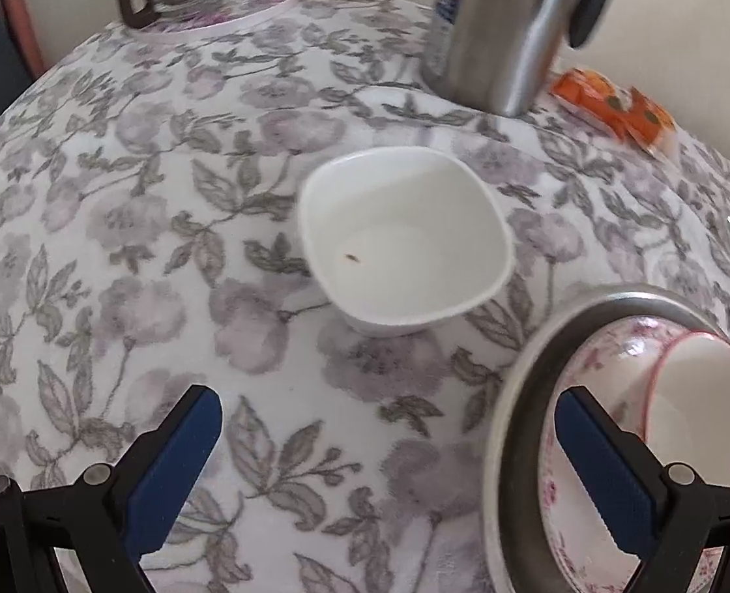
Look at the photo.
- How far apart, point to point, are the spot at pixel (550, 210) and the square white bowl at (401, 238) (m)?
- About 0.131m, straight-line.
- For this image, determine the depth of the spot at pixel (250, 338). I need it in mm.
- About 235mm.
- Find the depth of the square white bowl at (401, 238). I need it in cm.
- Roughly 27.0cm from the viewpoint.
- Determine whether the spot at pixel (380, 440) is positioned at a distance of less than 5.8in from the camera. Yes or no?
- no
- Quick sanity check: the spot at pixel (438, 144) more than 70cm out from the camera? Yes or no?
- no
